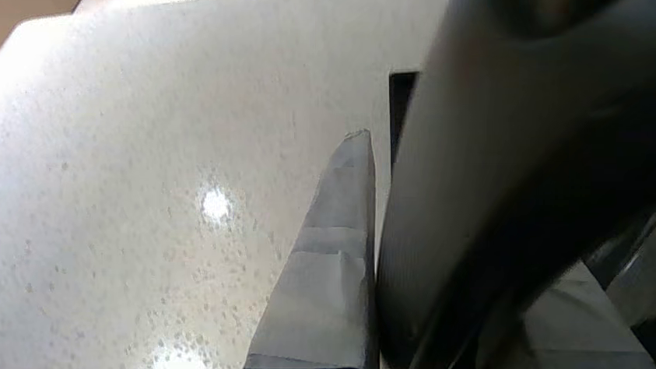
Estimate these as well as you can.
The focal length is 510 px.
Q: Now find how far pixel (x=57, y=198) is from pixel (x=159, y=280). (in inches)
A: around 5.0 inches
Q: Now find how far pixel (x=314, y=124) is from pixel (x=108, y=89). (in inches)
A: around 8.3 inches
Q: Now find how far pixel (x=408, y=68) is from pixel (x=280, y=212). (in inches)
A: around 6.7 inches
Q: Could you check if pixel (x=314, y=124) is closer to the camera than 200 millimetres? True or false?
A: false
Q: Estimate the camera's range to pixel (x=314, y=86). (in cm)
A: around 43.2 centimetres
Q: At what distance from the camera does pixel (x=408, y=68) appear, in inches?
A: around 16.7 inches
